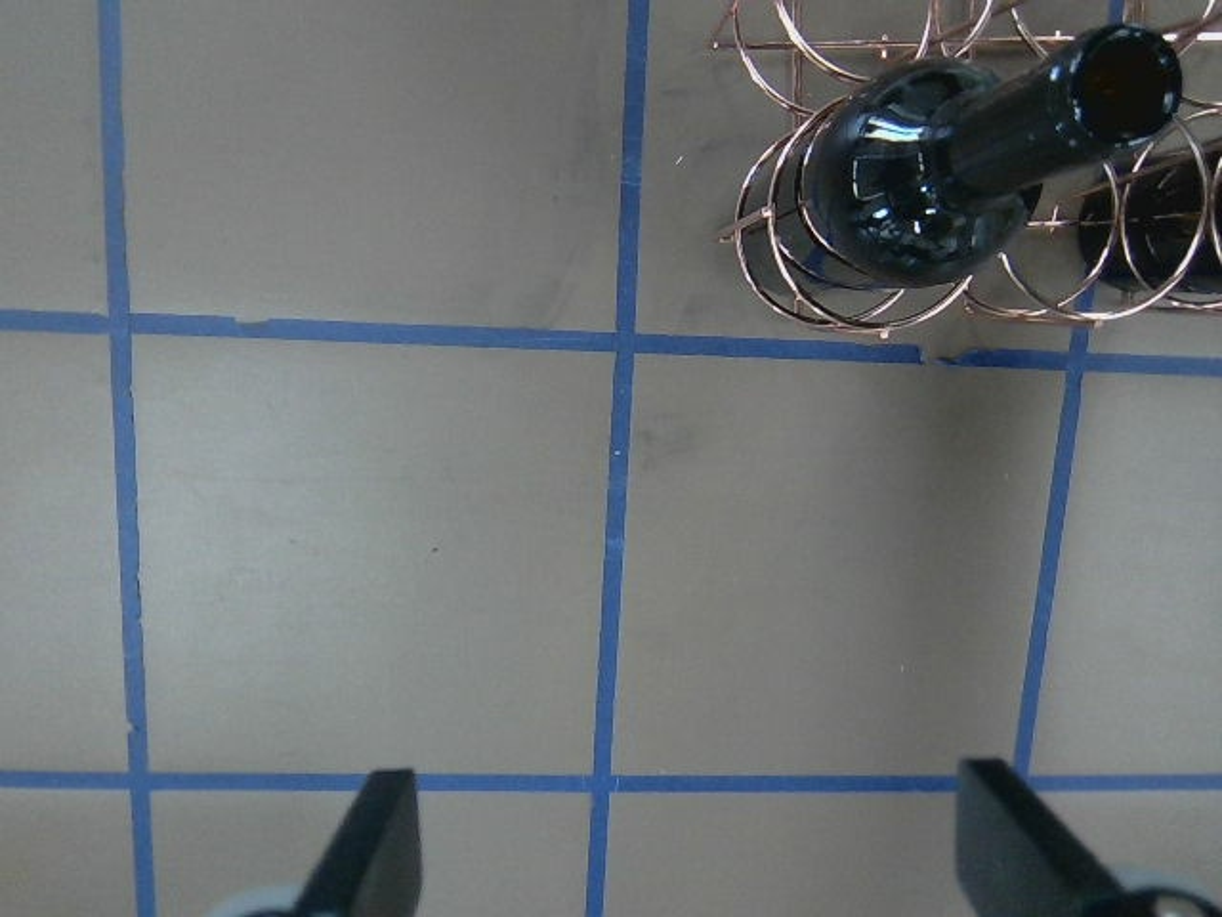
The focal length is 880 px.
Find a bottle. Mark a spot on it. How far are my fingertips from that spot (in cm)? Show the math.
Where the fingertips would meet: pixel (681, 785), depth ≈ 16.0 cm
Bottle: pixel (919, 176), depth ≈ 26.2 cm
Forward = object depth - fingertip depth = 26.2 - 16.0 = 10.2 cm
Right of the fingertips ≈ 7.8 cm
Down from the fingertips ≈ -14.2 cm
Distance = √(forward² + right² + down²) = √(10.2² + 7.8² + (-14.2)²) = 19.1 cm
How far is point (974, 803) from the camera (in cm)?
13.7
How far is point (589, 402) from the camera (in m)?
0.449
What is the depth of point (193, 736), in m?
0.465
